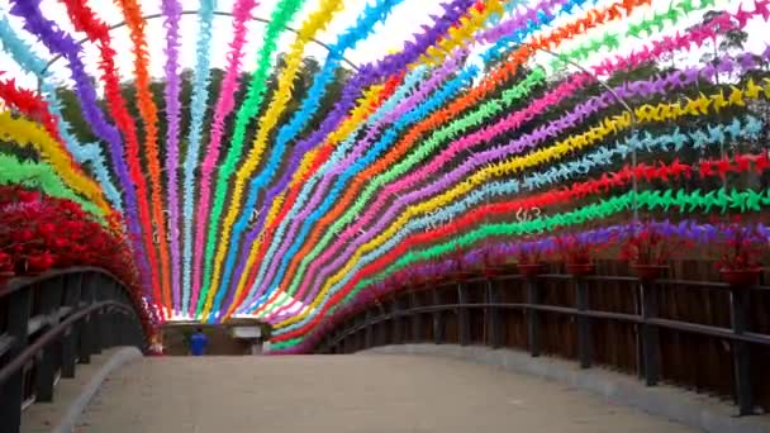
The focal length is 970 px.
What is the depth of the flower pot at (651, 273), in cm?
697.3
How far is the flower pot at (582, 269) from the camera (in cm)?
846.1
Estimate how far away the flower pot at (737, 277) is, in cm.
552.3
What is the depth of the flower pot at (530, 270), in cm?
991.4
